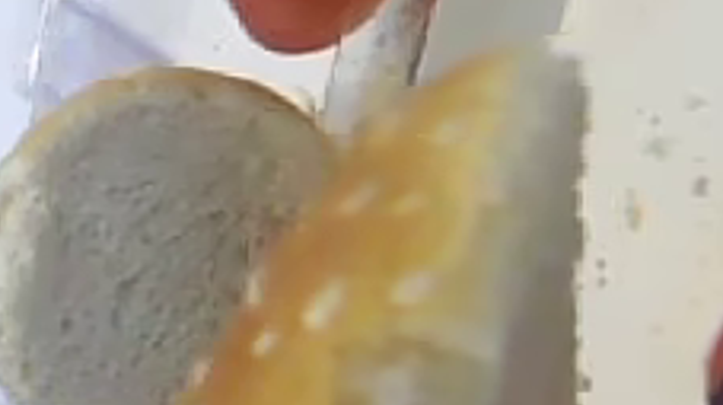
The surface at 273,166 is 27 mm above the table.
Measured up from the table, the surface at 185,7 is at 0 mm.
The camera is 216 mm above the table.
